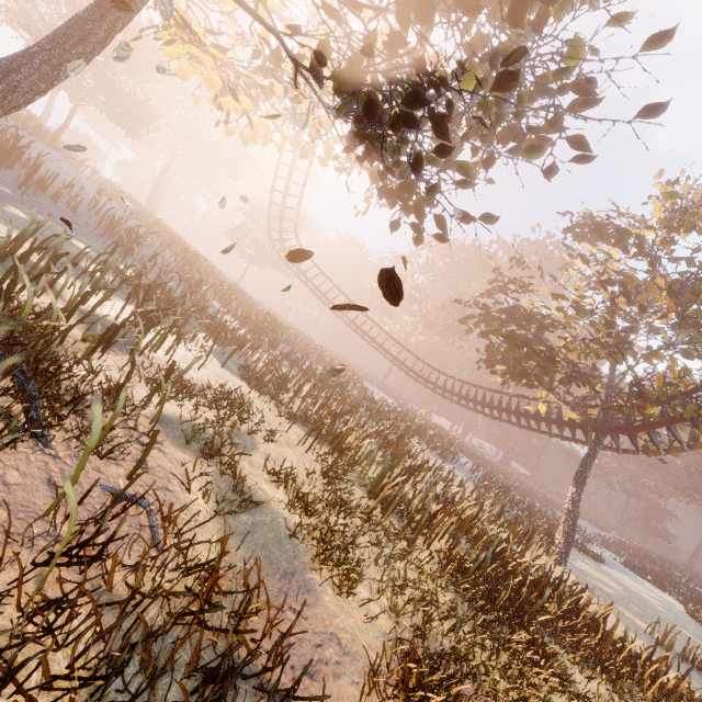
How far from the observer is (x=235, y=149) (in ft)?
128

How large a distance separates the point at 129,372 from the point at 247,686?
393 centimetres

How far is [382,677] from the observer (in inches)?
149

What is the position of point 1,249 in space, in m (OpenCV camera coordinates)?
(-5.70, -1.66, 5.73)

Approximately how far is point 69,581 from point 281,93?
9.67 meters

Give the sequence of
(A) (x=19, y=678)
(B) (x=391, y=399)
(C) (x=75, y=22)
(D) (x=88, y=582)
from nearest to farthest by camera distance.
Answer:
(A) (x=19, y=678) < (D) (x=88, y=582) < (C) (x=75, y=22) < (B) (x=391, y=399)

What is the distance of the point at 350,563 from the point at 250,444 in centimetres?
295

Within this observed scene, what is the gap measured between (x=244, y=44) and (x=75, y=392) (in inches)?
384

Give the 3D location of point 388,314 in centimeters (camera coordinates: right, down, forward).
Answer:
(564, -548, 5234)

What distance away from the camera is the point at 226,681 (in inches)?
96.5

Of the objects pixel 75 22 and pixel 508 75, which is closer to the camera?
pixel 508 75

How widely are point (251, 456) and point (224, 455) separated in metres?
1.11

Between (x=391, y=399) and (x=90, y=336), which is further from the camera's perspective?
(x=391, y=399)

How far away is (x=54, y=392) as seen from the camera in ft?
14.5

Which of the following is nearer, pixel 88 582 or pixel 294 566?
pixel 88 582

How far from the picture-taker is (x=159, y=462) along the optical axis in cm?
459

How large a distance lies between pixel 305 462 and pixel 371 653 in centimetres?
444

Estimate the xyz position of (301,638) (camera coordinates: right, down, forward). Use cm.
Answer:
(-50, 291, 355)

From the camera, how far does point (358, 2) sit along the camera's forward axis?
14.6ft

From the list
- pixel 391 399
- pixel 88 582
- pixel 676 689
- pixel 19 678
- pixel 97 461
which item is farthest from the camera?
pixel 391 399

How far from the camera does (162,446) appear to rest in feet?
16.2

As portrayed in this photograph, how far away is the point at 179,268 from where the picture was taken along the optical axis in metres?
18.7

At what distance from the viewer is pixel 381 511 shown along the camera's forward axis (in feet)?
27.3
